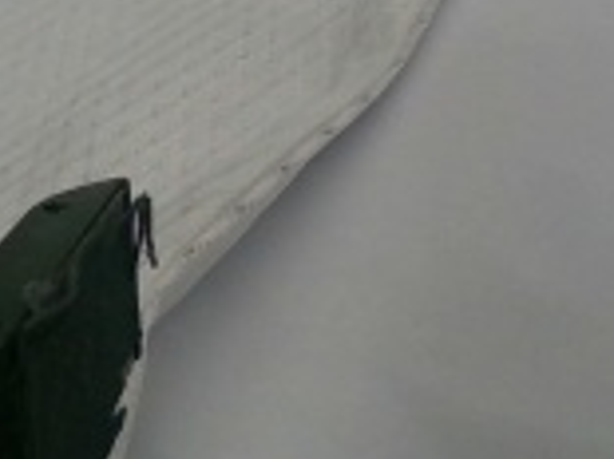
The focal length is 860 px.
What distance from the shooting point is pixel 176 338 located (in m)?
0.165

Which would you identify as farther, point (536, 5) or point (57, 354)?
point (536, 5)

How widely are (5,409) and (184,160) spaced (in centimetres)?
11.8

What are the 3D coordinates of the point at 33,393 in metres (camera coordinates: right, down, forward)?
(-0.022, 0.013, 0.071)

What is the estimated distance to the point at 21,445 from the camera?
7.1 centimetres

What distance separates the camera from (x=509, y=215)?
6.76 inches

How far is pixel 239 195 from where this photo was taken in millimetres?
176

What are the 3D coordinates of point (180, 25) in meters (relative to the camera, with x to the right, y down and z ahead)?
(-0.030, -0.049, 0.204)

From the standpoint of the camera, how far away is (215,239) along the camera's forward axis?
16.9 centimetres

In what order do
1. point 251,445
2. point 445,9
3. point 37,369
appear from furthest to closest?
point 445,9 → point 251,445 → point 37,369

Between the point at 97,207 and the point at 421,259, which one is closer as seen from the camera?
the point at 97,207

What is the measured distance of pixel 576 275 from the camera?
0.164 metres

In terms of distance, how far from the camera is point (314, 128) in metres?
0.184

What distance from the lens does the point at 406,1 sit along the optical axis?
0.652 ft

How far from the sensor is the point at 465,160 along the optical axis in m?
0.178

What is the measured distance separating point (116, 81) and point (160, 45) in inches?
0.54

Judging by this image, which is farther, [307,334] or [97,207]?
[307,334]

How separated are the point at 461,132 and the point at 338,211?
0.032 metres

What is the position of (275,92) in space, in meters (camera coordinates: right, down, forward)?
(-0.007, -0.030, 0.191)

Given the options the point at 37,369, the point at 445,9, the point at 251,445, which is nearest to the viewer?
the point at 37,369

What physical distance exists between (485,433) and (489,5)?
0.099 m
